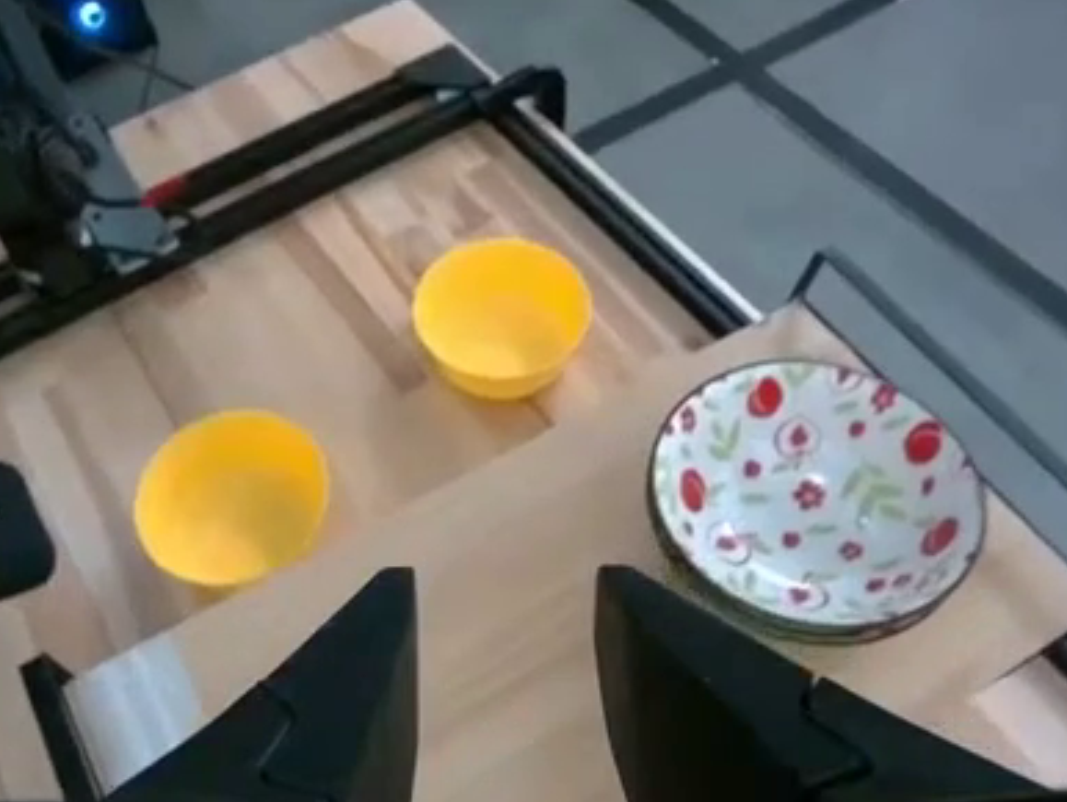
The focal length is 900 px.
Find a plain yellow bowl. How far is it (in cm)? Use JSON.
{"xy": [504, 300], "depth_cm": 64.4}
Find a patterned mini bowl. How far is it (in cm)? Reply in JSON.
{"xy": [816, 493], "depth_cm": 36.9}
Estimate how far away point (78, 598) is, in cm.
56.7
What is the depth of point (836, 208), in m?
1.915
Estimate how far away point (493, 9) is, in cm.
231.8
